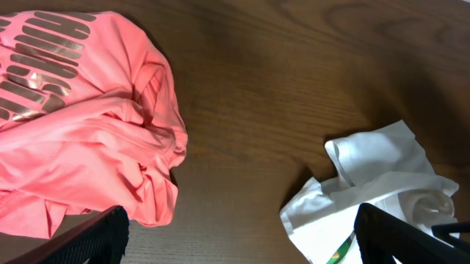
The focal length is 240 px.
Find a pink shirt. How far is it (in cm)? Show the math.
Pixel: (89, 156)
Edges: (93, 14), (93, 209)
Apparent size = 209 - 14 = 195 px
True size: about 21.0 cm
Distance = focal length * true size / apparent size = 240 * 21.0 / 195 = 25.8 cm
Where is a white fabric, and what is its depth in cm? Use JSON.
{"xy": [387, 178], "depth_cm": 32.4}
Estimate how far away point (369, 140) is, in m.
0.360
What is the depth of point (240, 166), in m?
0.325
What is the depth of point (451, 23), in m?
0.461
